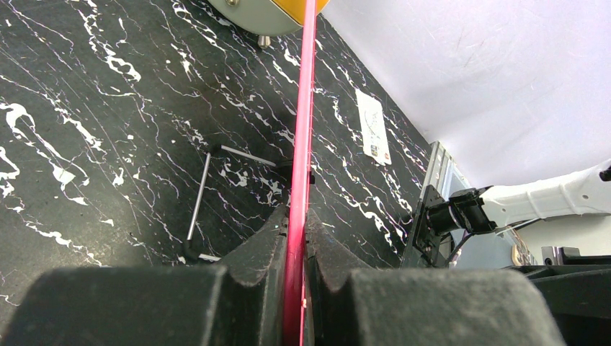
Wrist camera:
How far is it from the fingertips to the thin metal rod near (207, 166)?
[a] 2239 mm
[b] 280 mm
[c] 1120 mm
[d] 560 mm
b
